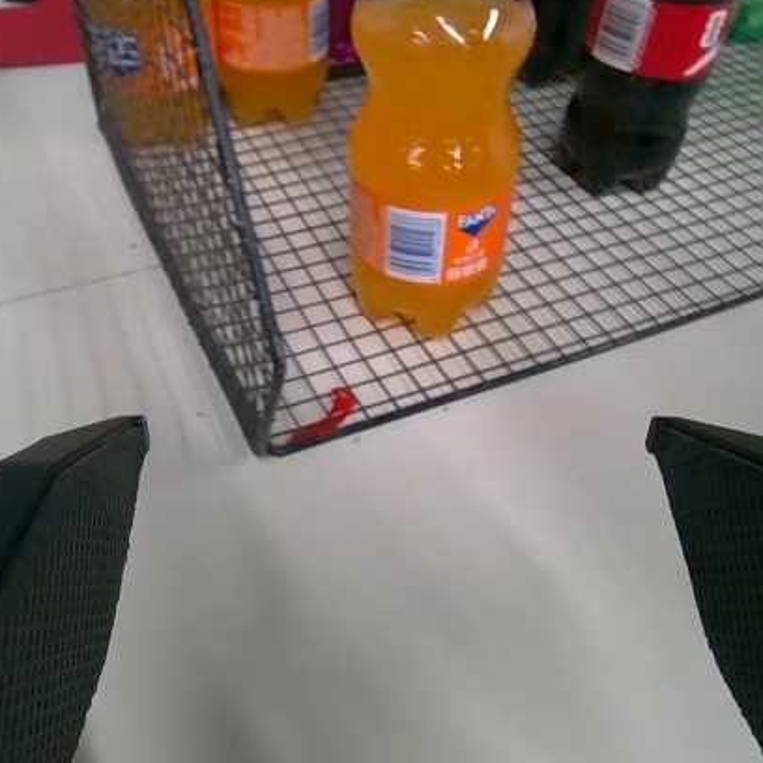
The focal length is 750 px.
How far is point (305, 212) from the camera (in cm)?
36.0
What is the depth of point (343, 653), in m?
0.213
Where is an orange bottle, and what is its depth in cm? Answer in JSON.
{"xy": [446, 19], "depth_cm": 22.0}
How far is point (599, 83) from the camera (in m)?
0.343
